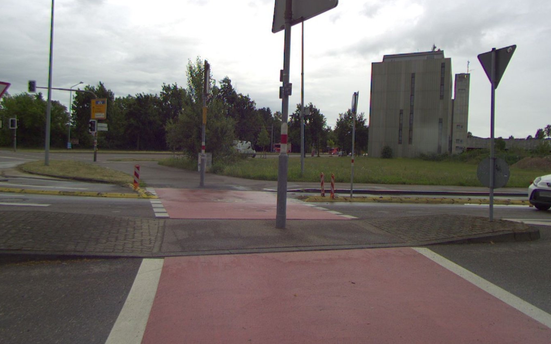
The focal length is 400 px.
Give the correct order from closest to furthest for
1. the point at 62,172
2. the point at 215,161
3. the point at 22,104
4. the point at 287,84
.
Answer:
the point at 287,84
the point at 62,172
the point at 215,161
the point at 22,104

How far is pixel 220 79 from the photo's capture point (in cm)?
5276

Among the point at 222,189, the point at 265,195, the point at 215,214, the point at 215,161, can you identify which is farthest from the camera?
the point at 215,161

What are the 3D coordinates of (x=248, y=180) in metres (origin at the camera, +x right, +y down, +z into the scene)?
(-1.12, 0.31, 16.37)

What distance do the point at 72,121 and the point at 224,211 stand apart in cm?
6291

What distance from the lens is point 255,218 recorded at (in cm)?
733

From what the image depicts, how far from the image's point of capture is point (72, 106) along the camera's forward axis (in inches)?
2379

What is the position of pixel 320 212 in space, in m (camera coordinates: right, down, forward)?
(0.91, 0.79, 8.49)

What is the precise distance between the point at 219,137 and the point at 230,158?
8.52 feet

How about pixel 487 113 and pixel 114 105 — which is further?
pixel 114 105

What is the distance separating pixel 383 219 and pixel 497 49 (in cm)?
381

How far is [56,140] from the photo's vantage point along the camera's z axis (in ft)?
206

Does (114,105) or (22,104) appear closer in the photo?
(22,104)

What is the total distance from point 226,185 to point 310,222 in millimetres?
7524

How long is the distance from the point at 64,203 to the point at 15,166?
438 inches

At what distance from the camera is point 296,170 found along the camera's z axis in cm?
1882

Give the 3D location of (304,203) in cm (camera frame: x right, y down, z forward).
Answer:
(67, 72, 995)

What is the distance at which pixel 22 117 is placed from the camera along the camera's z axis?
53.8 meters

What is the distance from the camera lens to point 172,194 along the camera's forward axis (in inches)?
414

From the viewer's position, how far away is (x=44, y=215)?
228 inches

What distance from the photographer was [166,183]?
42.6ft

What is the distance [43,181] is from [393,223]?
10.4 metres

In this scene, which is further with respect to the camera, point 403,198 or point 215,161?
point 215,161
